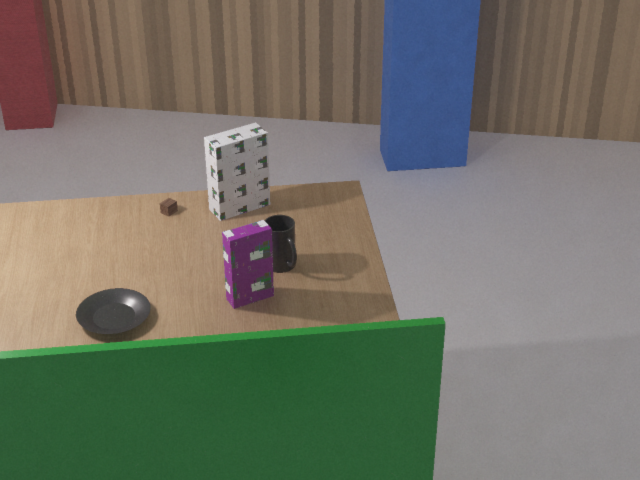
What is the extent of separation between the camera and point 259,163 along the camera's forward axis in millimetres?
2656

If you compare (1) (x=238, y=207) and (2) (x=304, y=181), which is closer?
(1) (x=238, y=207)

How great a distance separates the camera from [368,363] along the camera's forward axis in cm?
195.8

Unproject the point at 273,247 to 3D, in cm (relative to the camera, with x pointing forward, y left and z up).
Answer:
(246.1, 10.7, -1.7)

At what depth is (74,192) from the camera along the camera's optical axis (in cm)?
450.7

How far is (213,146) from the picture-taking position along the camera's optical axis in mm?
2569

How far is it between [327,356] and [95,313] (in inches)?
26.35

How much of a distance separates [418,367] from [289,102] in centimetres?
315.3

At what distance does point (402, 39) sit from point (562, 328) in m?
1.341

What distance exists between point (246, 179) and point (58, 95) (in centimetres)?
276.4

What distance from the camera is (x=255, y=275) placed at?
2.367m

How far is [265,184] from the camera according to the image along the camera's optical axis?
270.0 cm

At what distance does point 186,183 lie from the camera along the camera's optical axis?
14.976 ft

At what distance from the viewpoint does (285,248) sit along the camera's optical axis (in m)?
2.463

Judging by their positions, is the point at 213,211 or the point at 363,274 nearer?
the point at 363,274

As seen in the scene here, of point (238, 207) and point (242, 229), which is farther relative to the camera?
point (238, 207)

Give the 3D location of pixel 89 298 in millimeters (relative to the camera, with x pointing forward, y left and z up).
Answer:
(2391, 513, -130)
